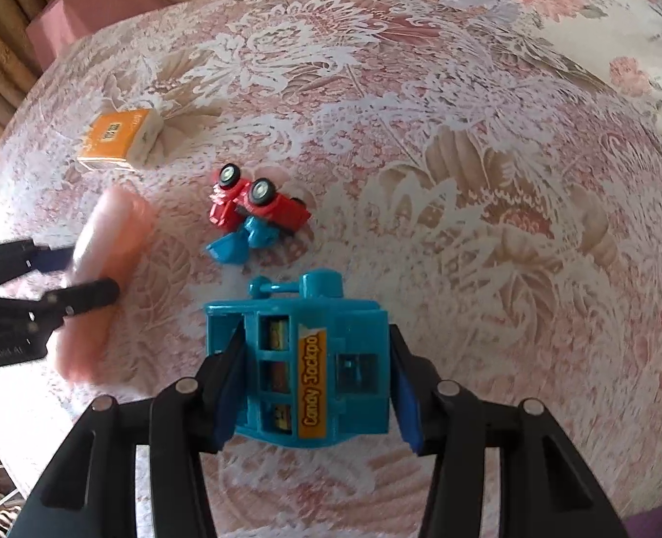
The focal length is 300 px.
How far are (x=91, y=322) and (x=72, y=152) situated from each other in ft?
0.71

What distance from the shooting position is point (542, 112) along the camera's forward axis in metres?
0.18

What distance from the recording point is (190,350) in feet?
0.51

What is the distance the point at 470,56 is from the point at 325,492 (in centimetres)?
34.5

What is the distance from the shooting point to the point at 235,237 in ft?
0.49

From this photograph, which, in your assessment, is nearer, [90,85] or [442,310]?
[442,310]

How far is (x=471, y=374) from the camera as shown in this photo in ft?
0.46

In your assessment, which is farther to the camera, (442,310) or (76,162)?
(76,162)

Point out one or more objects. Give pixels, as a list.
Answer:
- lace-covered table (486,195)

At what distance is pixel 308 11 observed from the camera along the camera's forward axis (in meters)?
0.23

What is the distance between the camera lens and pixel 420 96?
0.19 meters

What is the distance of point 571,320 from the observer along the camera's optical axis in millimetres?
141

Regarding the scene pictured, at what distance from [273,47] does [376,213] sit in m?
0.20

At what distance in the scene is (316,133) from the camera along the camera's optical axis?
18.5 cm

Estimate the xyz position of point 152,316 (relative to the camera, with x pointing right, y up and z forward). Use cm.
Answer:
(-11.2, -3.1, 16.4)

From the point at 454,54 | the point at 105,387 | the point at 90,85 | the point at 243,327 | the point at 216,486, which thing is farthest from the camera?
the point at 90,85

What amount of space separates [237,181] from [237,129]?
0.08m

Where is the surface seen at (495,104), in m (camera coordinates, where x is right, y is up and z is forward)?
(0.131, 0.126, 0.184)
